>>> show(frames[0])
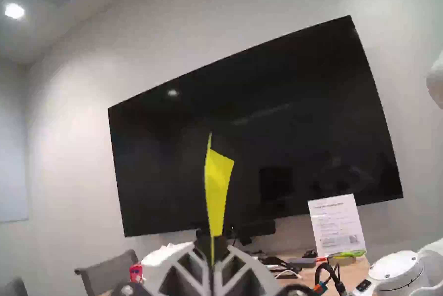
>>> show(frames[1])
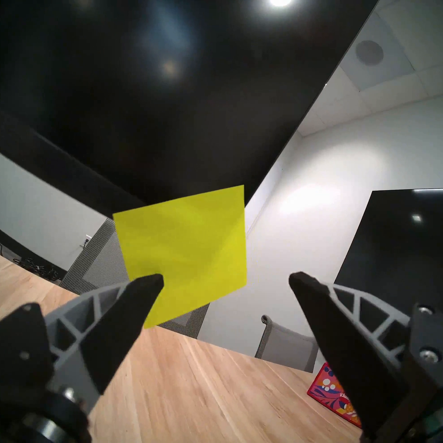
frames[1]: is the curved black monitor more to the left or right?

Left.

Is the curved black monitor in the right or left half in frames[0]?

Right.

